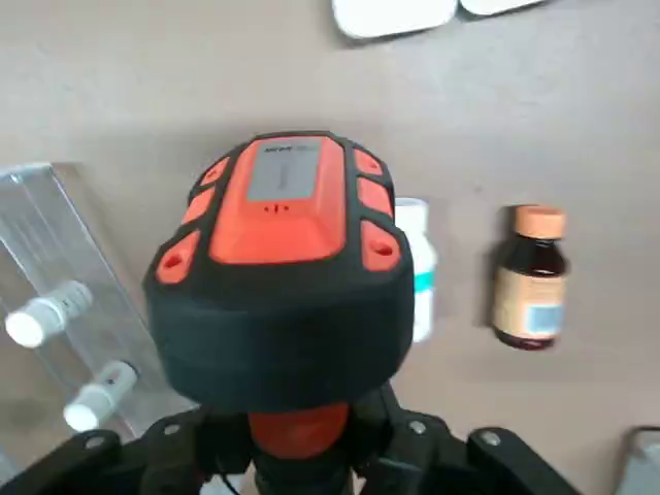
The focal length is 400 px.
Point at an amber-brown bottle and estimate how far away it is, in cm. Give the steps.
Position in the image: (528, 279)
Endpoints: (524, 348), (536, 206)
Span in pixels = √((536 − 524)² + (348 − 206)²) = 143 px
Physical span ≈ 10.1 cm
Distance from the camera = focal length × physical span / span in pixels = 400 × 10.1 / 143 = 28.3 cm
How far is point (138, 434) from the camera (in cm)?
39.4
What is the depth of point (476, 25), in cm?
25.1
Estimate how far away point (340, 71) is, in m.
0.266
